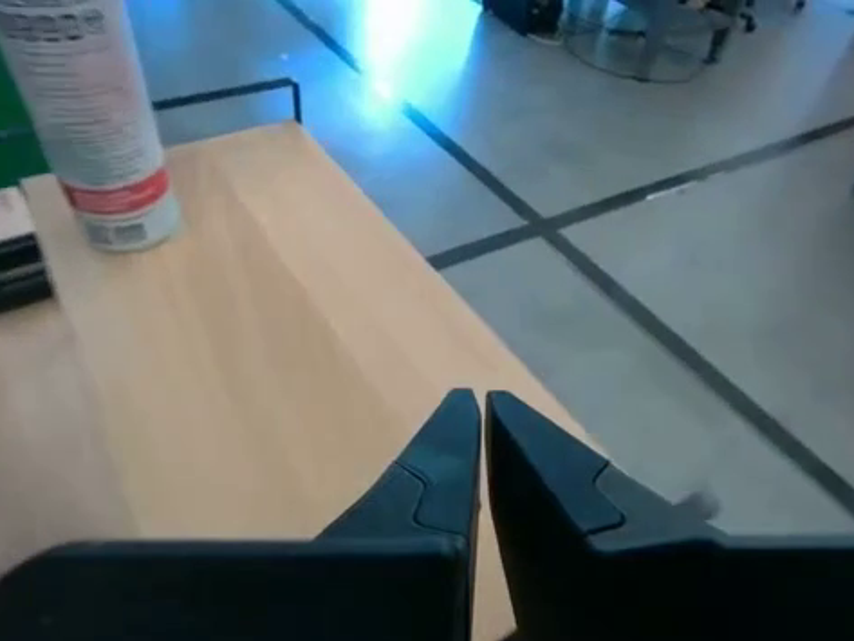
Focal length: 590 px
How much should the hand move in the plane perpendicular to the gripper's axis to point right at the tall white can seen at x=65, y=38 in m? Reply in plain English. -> Translate 0.180 m to the left and 0.082 m up.
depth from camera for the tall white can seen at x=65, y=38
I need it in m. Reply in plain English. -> The tall white can seen at x=65, y=38 sits about 0.264 m away.
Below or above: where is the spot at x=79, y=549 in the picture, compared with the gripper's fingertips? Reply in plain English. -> The spot at x=79, y=549 appears below the gripper's fingertips in the picture.
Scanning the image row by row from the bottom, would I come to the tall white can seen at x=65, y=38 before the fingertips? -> No.
